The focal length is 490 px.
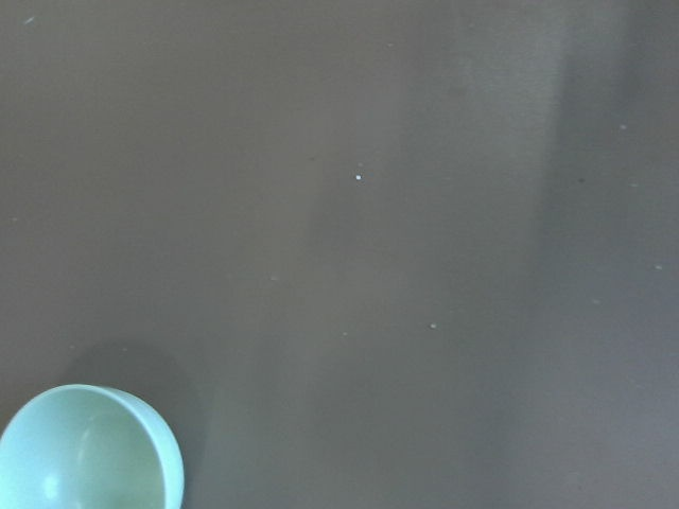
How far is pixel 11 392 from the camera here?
0.40m

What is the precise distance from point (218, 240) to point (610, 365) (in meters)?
0.28

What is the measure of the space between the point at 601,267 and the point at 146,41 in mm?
389

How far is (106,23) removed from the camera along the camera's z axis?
42.1 cm

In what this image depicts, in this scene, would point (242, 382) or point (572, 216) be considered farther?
point (242, 382)

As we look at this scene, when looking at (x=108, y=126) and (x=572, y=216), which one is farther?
(x=108, y=126)

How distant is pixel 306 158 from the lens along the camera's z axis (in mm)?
365

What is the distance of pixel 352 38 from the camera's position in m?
0.37

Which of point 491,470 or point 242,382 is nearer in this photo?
point 491,470

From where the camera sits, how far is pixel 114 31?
0.42 m

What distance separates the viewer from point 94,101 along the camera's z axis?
414mm

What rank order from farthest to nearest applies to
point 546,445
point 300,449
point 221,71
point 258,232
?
1. point 221,71
2. point 258,232
3. point 300,449
4. point 546,445

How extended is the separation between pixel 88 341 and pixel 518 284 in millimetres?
326

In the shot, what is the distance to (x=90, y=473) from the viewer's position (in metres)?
0.36

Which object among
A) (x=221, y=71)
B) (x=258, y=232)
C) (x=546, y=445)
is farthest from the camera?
(x=221, y=71)

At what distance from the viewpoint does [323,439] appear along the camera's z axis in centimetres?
33.8

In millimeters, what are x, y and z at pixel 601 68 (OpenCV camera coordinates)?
(174, -123, 327)

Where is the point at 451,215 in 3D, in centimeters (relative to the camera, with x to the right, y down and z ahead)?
(7.6, -2.6, 33.7)

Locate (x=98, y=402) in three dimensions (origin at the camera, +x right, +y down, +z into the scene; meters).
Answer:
(-0.173, 0.107, 0.350)

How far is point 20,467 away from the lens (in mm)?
343

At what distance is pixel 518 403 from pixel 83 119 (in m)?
0.40

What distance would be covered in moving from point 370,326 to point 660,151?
0.22 meters

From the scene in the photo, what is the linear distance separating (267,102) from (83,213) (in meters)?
0.18
